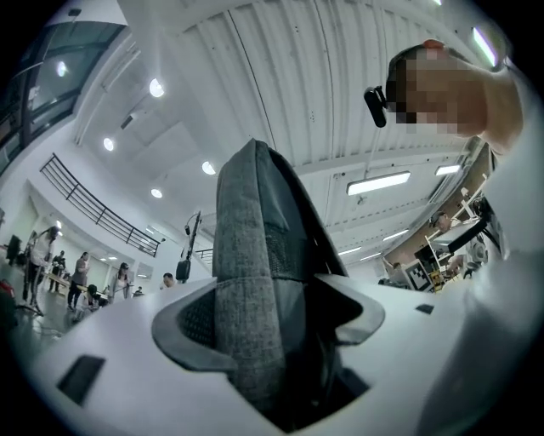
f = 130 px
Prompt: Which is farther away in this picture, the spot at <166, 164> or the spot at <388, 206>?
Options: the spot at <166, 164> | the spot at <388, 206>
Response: the spot at <388, 206>

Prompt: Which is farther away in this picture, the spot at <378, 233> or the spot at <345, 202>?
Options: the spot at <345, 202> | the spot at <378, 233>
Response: the spot at <378, 233>

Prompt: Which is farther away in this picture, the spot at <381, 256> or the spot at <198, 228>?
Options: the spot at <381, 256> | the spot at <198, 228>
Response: the spot at <381, 256>

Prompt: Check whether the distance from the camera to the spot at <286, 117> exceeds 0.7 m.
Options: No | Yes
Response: Yes

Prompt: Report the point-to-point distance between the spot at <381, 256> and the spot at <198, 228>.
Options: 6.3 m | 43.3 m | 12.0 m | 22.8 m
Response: 6.3 m

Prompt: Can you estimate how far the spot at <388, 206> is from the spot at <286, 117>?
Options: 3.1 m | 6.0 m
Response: 3.1 m

